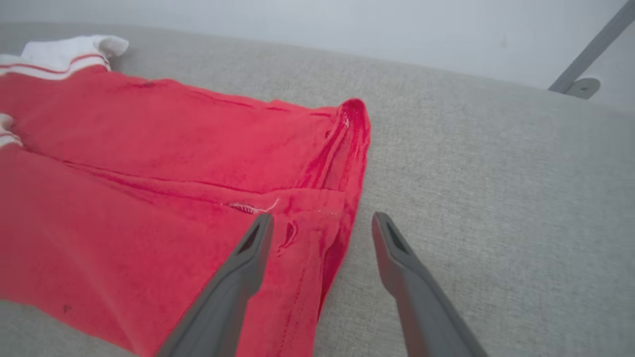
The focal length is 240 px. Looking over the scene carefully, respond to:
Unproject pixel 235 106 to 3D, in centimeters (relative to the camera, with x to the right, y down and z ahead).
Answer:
(-7.3, -8.0, 21.7)

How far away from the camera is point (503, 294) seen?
5.86 inches

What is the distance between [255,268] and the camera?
0.08 meters

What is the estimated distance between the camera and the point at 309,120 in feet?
0.66

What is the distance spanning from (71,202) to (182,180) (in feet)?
0.27

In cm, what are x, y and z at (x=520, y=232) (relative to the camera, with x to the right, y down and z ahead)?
(14.0, 2.5, 16.5)

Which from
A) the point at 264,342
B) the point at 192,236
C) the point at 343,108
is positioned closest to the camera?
the point at 264,342

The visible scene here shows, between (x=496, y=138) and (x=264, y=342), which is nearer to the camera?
(x=264, y=342)

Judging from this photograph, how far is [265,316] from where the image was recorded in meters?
0.14

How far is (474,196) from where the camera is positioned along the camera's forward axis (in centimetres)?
17.8

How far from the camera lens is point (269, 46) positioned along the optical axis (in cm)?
27.6

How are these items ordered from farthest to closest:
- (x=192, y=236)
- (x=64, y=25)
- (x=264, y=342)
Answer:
(x=64, y=25), (x=192, y=236), (x=264, y=342)

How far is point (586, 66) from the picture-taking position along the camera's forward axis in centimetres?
36.3

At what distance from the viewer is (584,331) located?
138mm

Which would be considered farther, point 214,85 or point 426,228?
point 214,85

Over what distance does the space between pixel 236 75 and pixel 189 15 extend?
301mm

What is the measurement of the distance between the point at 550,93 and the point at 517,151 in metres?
0.10

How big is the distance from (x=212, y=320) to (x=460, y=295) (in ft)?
0.48

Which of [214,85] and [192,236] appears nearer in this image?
[192,236]

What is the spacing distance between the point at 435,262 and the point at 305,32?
1.362 ft

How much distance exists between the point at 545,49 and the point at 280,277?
47.4cm

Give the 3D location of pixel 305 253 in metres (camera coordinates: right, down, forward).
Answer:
(-0.007, 0.035, 0.154)

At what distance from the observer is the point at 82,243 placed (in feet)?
0.53
